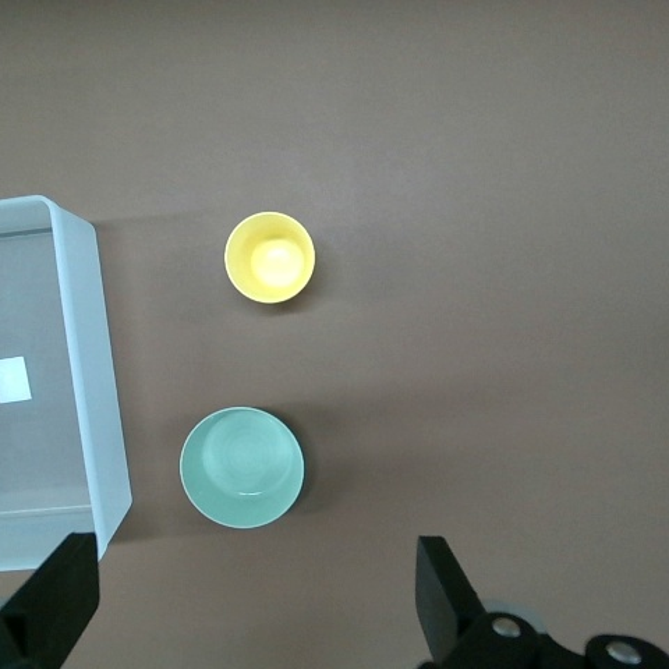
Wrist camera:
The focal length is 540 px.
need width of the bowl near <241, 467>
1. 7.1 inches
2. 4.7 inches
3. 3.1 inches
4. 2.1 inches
2
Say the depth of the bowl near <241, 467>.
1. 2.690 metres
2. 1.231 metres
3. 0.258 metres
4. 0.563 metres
4
